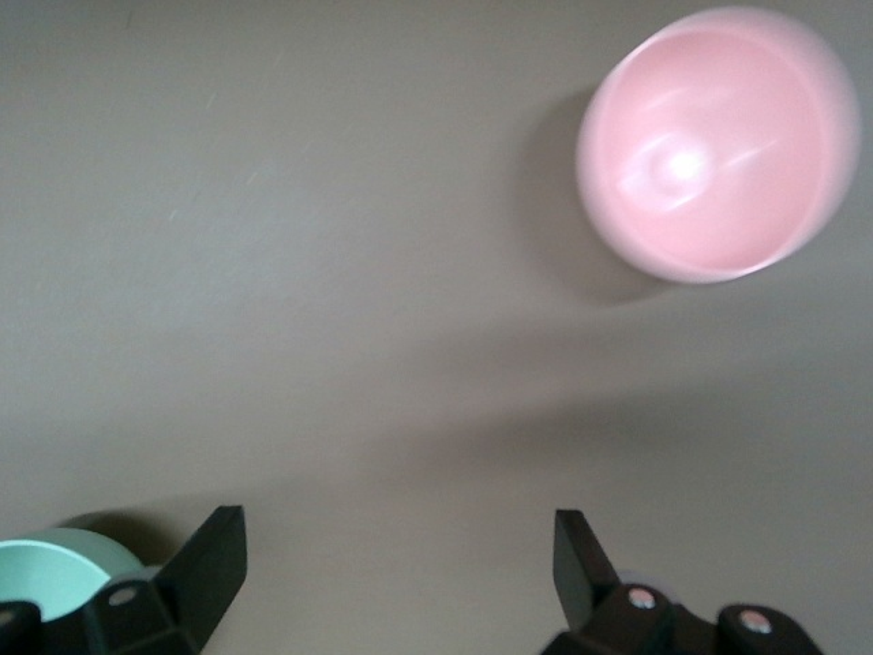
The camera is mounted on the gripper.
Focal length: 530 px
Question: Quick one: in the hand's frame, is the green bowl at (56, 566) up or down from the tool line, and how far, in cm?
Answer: The gripper should go 11.7 cm down.

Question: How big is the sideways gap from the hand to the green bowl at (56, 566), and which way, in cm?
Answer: Best guess: 24.1 cm left.

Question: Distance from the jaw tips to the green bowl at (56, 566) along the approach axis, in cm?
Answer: 17.1 cm along the approach axis.

